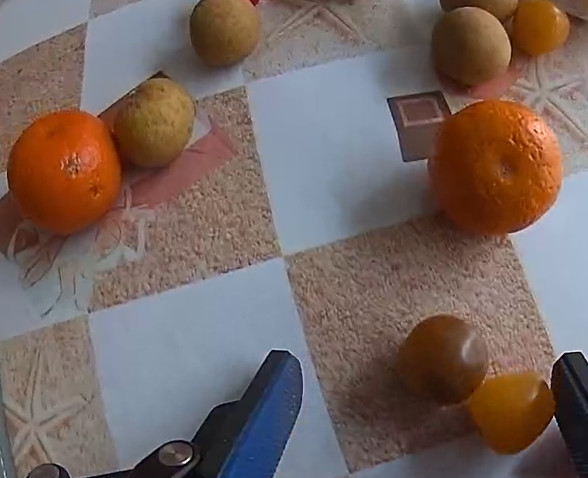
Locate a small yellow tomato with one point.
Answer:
[509, 412]

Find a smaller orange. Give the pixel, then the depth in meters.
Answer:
(64, 172), 0.126 meters

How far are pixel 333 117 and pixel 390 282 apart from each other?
0.057 metres

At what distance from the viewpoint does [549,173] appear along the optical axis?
4.20 inches

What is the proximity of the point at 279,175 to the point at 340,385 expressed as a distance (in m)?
0.065

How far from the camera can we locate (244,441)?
86 mm

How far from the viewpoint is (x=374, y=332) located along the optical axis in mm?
128

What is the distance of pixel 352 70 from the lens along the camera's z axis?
0.157 metres

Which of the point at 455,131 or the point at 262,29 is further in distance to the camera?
the point at 262,29

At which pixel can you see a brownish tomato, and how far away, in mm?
(442,356), 108 mm

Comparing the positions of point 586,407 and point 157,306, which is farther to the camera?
point 157,306

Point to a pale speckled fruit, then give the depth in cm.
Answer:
(153, 121), 13.5 cm

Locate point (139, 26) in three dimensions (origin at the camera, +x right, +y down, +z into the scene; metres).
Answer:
(-0.069, -0.084, 0.178)

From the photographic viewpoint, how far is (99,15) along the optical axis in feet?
0.607

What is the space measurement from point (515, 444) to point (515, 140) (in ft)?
0.251

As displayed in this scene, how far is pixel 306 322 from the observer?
13.1 cm

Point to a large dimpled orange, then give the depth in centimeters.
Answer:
(495, 167), 10.8 centimeters

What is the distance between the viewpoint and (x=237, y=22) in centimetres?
14.6

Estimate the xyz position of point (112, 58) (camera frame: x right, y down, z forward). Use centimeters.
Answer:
(-7.6, -6.9, 17.4)

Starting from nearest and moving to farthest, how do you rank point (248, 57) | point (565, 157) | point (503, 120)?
1. point (503, 120)
2. point (565, 157)
3. point (248, 57)

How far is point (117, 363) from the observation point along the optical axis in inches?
5.31
